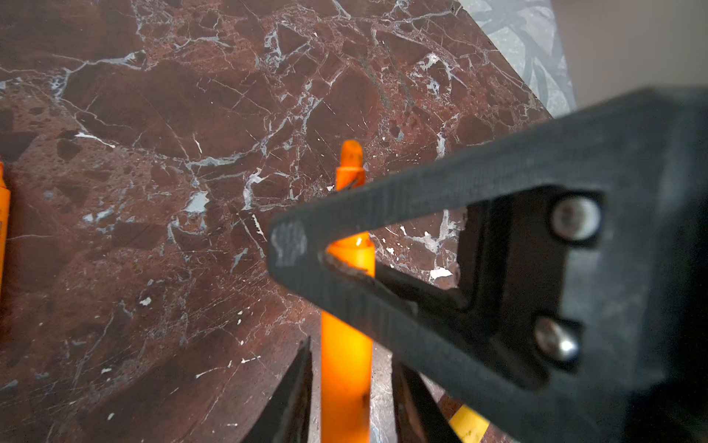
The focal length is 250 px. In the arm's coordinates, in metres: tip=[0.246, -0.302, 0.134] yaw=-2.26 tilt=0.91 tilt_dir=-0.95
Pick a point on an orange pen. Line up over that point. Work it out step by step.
Orange pen: pixel (347, 375)
Where the gripper would land: (350, 364)
Gap right in the image ~ -0.004 m
Gap up in the image ~ -0.002 m
Image right, in the arm's axes = (cos(yaw), sin(yaw)) = (cos(-2.26), sin(-2.26)) = (-0.636, -0.772)
Image up, in the arm's axes = (-sin(yaw), cos(yaw)) = (0.772, -0.636)
Move = gap right * image right + gap up * image up = -0.004 * (-0.636, -0.772) + (-0.002) * (0.772, -0.636) = (0.001, 0.004) m
New position = tip + move = (0.246, -0.302) + (0.001, 0.004) = (0.247, -0.298) m
Distance to move = sqrt(0.001**2 + 0.004**2) = 0.004 m
Lined up before moving (within 0.02 m)? 0.004 < 0.02, so yes
